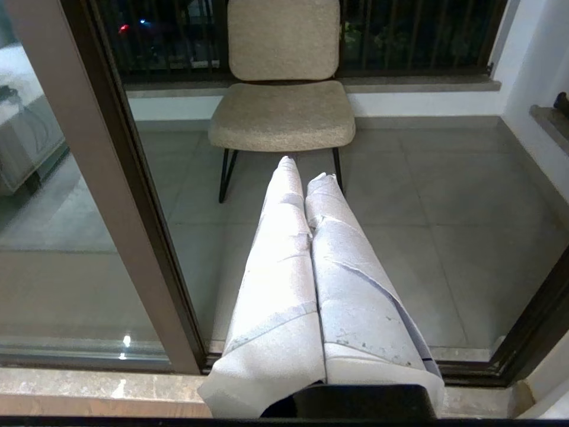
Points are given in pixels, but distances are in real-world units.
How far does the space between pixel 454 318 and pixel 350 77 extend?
4.327 ft

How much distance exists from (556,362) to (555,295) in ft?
0.557

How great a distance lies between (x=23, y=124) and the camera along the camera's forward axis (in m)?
0.615

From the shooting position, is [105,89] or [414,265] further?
[414,265]

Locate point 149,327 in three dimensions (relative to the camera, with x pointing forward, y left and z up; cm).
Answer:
(104.5, 37.4, -31.7)

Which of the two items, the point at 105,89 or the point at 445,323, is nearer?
the point at 105,89

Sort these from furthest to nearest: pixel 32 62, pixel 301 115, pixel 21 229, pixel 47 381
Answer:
pixel 301 115 → pixel 47 381 → pixel 21 229 → pixel 32 62

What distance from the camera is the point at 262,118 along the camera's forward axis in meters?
1.622

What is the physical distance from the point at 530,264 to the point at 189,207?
1431 mm

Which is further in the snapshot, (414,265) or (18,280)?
(414,265)

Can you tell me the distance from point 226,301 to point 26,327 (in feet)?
2.084

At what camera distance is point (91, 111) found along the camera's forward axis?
572 mm

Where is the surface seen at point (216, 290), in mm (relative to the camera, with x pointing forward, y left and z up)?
(1468, 262, -298)

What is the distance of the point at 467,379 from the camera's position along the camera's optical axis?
1119 millimetres

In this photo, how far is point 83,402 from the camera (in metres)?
1.089

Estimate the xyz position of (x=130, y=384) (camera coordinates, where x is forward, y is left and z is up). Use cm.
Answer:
(113.3, 46.6, -51.9)

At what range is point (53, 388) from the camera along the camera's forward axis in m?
1.112

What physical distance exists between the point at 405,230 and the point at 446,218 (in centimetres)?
19.1

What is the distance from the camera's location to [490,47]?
1946 mm

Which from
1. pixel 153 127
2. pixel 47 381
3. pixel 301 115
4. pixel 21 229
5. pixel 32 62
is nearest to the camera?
pixel 32 62

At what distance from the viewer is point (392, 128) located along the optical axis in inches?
83.63

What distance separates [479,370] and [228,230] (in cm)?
105.6

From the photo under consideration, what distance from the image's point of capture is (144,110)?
2.181m
